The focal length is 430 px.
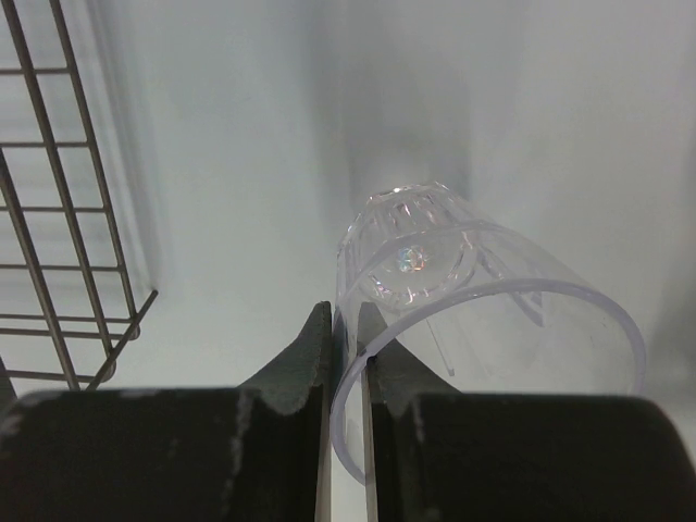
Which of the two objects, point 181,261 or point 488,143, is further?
point 181,261

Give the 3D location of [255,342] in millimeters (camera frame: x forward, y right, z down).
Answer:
(247, -57, 46)

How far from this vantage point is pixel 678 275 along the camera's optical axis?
20.5cm

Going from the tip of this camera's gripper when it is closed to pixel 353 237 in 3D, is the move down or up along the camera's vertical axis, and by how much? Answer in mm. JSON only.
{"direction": "up", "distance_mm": 29}

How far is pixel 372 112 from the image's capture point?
18.8cm

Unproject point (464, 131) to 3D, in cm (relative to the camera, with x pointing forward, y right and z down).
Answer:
(18.7, 4.9, -5.9)

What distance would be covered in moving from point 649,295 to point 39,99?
0.966 feet

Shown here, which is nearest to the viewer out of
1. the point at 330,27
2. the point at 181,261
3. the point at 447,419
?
the point at 447,419

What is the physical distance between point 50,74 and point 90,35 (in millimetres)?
28

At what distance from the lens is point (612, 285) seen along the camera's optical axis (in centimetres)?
21.0

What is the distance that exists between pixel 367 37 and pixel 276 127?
2.17 inches

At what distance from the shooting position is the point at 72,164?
0.691ft

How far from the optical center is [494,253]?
20.5cm

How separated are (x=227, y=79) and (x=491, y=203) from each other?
133 millimetres

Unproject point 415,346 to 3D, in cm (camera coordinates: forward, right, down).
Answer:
(22.5, 3.3, 4.4)

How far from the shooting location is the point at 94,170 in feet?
0.693

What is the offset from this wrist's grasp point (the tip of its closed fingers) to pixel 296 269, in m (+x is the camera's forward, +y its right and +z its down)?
(0.075, -0.029, -0.014)

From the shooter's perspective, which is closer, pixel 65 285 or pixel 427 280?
pixel 427 280

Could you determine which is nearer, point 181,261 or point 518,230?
point 518,230

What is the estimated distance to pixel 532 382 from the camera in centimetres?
23.6

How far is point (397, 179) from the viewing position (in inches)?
7.85

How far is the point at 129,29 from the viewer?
184mm

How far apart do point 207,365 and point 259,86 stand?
0.538 ft

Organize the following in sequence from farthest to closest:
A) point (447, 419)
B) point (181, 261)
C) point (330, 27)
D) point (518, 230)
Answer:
point (181, 261), point (518, 230), point (330, 27), point (447, 419)

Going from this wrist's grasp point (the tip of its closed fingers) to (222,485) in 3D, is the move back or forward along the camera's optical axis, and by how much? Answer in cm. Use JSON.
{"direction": "back", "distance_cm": 11.4}

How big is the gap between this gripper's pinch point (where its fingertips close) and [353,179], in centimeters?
7.7

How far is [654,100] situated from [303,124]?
0.489 feet
